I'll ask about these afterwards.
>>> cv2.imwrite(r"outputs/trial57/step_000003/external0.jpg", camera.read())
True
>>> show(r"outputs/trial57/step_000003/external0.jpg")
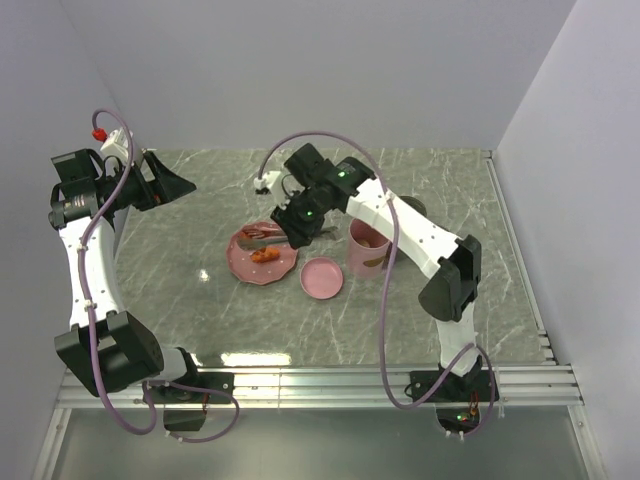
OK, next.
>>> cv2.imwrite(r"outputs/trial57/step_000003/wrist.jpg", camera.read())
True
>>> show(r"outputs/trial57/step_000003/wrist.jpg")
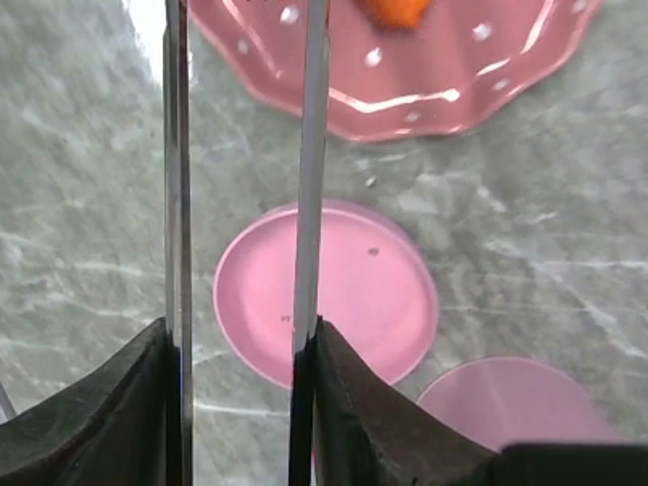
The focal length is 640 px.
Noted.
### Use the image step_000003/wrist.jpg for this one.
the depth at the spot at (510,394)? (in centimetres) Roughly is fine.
Roughly 36 cm

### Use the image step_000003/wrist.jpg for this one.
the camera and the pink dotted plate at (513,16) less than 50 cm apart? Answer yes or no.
Yes

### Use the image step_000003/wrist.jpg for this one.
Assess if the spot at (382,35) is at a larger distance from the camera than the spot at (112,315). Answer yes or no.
No

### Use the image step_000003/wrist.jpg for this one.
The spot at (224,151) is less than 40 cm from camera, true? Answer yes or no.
Yes

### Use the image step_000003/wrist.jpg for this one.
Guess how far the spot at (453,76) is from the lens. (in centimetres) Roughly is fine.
Roughly 30 cm

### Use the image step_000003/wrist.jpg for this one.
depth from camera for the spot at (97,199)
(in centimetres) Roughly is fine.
Roughly 34 cm

